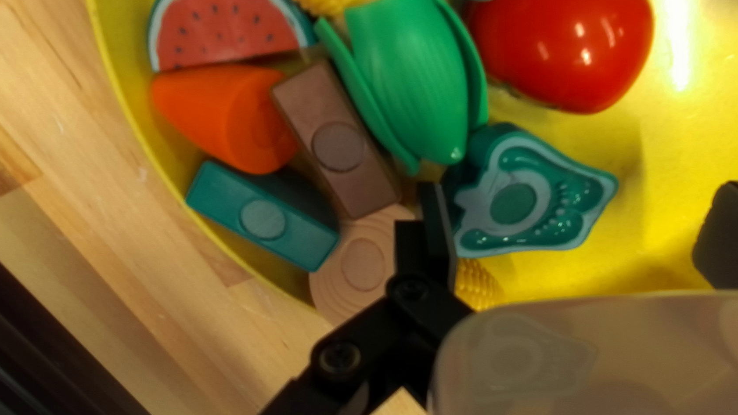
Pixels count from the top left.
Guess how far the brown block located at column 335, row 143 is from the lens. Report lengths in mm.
144 mm
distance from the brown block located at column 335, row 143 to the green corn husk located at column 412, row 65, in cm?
3.3 cm
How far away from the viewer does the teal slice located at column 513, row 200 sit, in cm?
15.6 cm
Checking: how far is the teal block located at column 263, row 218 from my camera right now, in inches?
6.2 in
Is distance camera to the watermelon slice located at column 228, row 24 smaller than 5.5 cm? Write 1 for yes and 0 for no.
0
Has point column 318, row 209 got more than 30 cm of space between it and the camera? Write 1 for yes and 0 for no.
0
